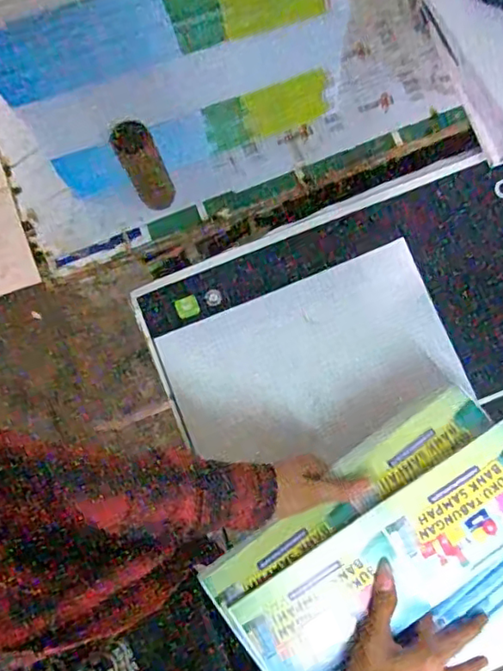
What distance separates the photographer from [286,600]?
1.593ft

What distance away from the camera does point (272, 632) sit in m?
0.480

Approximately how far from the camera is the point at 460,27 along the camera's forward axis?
69.8cm

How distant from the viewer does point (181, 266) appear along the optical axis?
72.3 cm

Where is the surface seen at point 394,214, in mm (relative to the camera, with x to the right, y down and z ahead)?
(180, -148, 731)

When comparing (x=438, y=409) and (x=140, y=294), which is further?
(x=140, y=294)

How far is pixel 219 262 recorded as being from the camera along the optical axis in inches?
28.52

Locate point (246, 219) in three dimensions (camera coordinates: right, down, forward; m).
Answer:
(-0.003, -0.134, 0.719)

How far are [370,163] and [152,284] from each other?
0.990 feet

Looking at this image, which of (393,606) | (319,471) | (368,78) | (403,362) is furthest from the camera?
(368,78)

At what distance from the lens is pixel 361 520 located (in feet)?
1.619

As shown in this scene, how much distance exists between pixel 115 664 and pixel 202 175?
554 mm

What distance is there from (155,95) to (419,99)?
0.325 m

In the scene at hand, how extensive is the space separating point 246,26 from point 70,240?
1.021ft

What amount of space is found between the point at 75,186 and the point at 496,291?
0.508 meters

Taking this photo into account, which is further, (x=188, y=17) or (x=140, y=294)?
(x=140, y=294)

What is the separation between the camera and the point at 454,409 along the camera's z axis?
534 millimetres

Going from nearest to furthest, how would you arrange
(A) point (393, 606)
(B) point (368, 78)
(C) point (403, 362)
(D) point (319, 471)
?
(A) point (393, 606)
(D) point (319, 471)
(C) point (403, 362)
(B) point (368, 78)

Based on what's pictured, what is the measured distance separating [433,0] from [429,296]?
1.117 ft

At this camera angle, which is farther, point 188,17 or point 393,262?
point 393,262

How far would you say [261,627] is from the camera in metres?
0.481

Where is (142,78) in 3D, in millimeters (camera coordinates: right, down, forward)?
(-98, -235, 592)

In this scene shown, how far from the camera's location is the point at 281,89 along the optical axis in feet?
2.206
